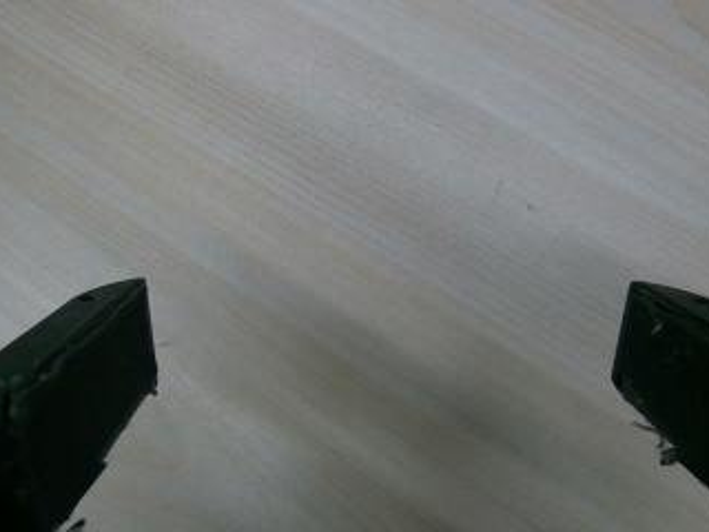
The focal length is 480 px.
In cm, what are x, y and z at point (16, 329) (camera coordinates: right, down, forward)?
(-9.9, 1.9, 13.7)

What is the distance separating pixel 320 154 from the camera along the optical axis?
141 mm

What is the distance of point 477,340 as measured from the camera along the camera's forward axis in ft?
0.430

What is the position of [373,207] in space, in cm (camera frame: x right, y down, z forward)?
(0.5, -1.7, 13.8)

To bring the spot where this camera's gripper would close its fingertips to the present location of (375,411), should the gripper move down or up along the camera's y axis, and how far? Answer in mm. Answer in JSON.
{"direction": "down", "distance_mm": 32}

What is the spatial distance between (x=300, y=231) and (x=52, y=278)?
2.96 inches

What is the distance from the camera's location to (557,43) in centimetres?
14.3

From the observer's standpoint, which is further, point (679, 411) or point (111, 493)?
point (111, 493)

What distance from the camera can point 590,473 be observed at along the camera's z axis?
0.409 ft

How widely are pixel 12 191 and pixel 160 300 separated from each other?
2.36 inches

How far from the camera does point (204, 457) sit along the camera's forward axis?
12.9cm

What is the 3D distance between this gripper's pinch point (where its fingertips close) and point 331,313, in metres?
0.025

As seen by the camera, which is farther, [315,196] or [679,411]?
[315,196]

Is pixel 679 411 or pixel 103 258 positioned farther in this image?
pixel 103 258

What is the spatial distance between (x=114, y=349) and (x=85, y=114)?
0.104 meters

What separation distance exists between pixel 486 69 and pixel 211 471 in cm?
13.8

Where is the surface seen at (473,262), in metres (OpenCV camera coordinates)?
(0.033, -0.001, 0.134)

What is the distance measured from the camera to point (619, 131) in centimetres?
13.8

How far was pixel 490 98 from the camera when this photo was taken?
0.464 feet

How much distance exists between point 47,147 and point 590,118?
0.163 meters

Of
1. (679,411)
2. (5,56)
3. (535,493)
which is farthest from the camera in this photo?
(5,56)

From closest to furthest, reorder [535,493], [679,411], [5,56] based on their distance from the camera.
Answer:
[679,411] < [535,493] < [5,56]

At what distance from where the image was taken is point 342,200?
13.9 cm

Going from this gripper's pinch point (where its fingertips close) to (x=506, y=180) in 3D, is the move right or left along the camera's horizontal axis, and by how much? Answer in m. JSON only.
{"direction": "right", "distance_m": 0.037}

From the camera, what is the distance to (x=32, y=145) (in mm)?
146

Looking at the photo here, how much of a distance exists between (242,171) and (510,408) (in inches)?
3.93

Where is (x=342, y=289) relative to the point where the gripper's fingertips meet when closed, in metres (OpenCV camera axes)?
(-0.009, 0.000, 0.022)
